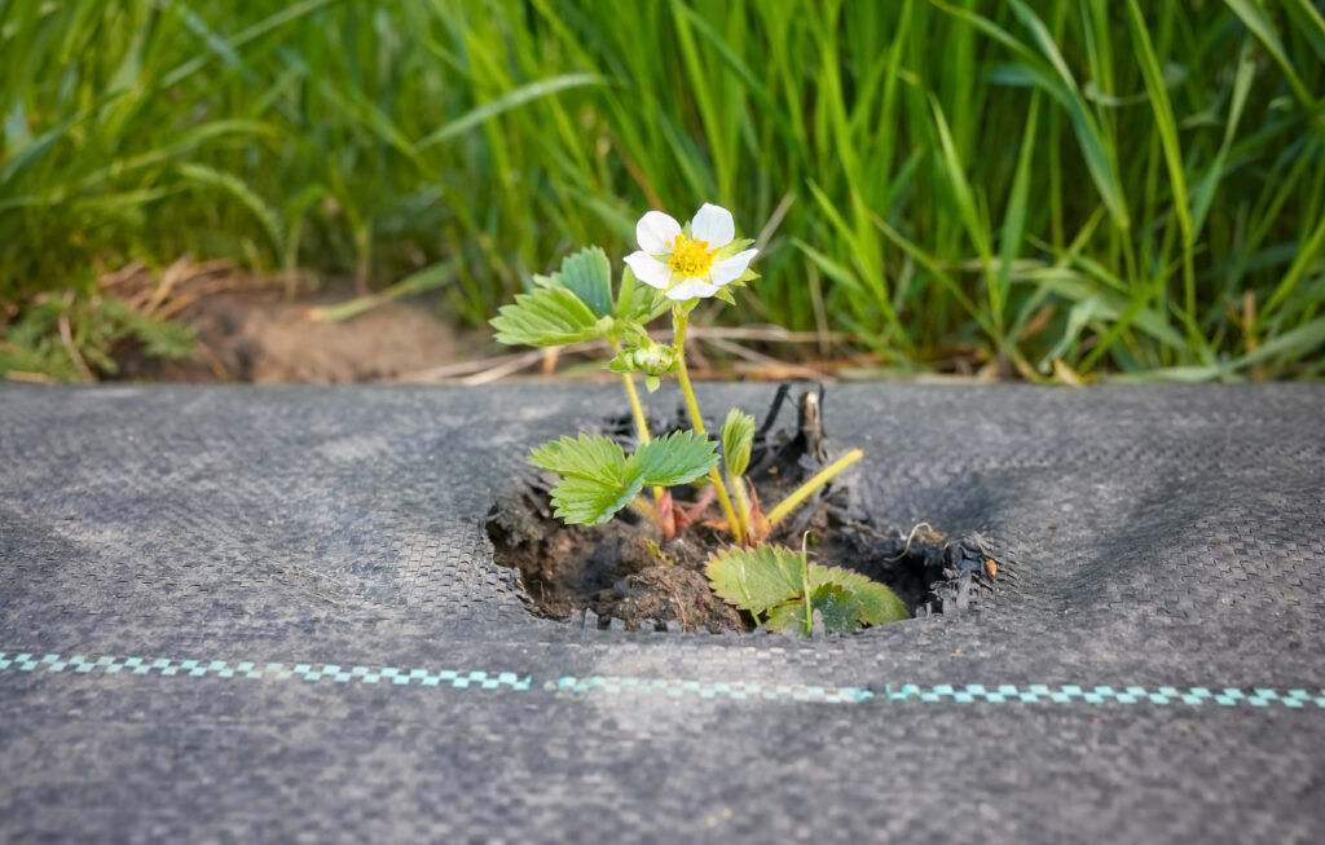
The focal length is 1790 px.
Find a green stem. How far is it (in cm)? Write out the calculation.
Position in the image: (699, 426)
Edge pixels: (672, 312), (738, 542)
Size in pixels = √((738 − 672)² + (542 − 312)²) = 239 px
Real size ≈ 5.1 cm
Distance = focal length × real size / size in pixels = 1790 × 5.1 / 239 = 38.2 cm
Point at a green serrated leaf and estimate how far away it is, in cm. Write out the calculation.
Position in the image: (547, 320)
Edge pixels: (492, 321), (608, 320)
Size in pixels = √((608 − 492)² + (321 − 320)²) = 116 px
Real size ≈ 2.4 cm
Distance = focal length × real size / size in pixels = 1790 × 2.4 / 116 = 37.0 cm
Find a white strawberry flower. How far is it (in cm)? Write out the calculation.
Position in the image: (689, 254)
Edge pixels: (625, 258), (758, 250)
Size in pixels = √((758 − 625)² + (258 − 250)²) = 133 px
Real size ≈ 2.7 cm
Distance = focal length × real size / size in pixels = 1790 × 2.7 / 133 = 36.3 cm
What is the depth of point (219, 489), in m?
0.420
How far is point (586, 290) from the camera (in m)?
0.388
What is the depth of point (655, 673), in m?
0.340
